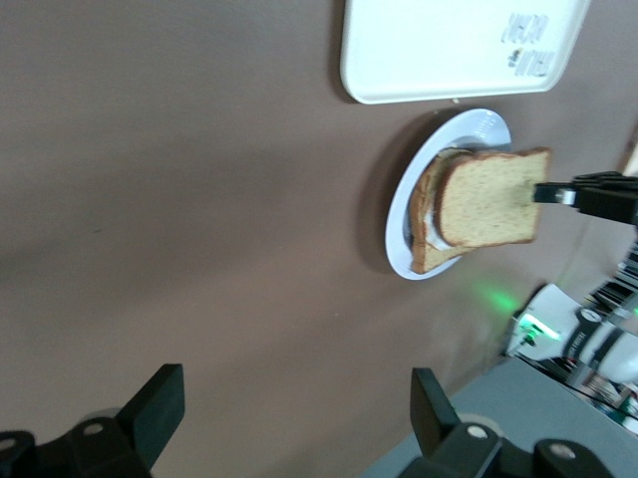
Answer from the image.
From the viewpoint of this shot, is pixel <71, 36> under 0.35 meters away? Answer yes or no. Yes.
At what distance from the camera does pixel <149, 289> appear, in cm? 32.0 centimeters.
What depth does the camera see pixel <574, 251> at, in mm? 981 millimeters.
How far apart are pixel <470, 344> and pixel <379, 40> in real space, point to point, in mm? 698 millimeters.
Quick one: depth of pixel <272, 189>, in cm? 34.7 centimeters.
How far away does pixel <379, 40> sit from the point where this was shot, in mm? 337 millimeters.
